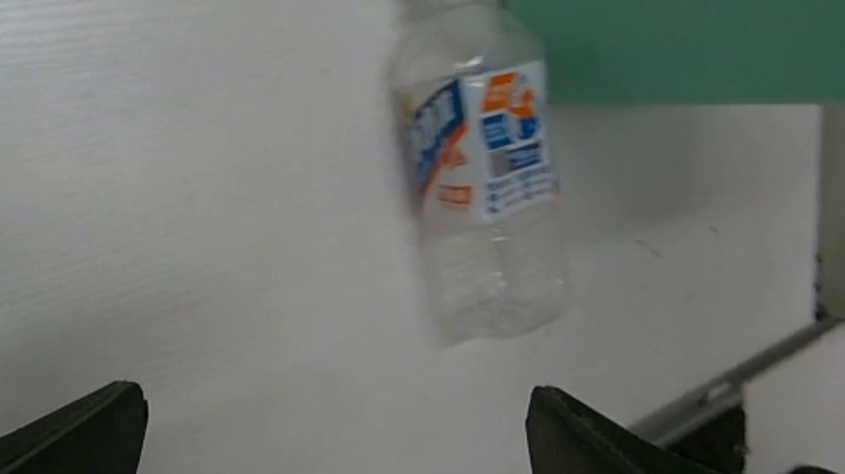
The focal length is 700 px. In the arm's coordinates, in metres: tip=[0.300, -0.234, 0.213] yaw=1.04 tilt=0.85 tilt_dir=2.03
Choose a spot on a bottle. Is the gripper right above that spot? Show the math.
Bottle: at (485, 184)
Where the gripper would land: (115, 279)
Gap right in the picture ~ 0.164 m
Gap up in the picture ~ 0.042 m
Picture right, in the arm's axes = (cos(yaw), sin(yaw)) = (cos(1.04), sin(1.04)) = (0.506, 0.862)
Picture up, in the arm's axes = (-sin(yaw), cos(yaw)) = (-0.862, 0.506)
Move = gap right * picture right + gap up * picture up = 0.164 * (0.506, 0.862) + 0.042 * (-0.862, 0.506) = (0.047, 0.163) m
Target = tip + move = (0.300, -0.234) + (0.047, 0.163) = (0.347, -0.071) m
Length of the move = sqrt(0.047**2 + 0.163**2) = 0.170 m
Lined up (within 0.02 m)? 0.170 >= 0.02, so no
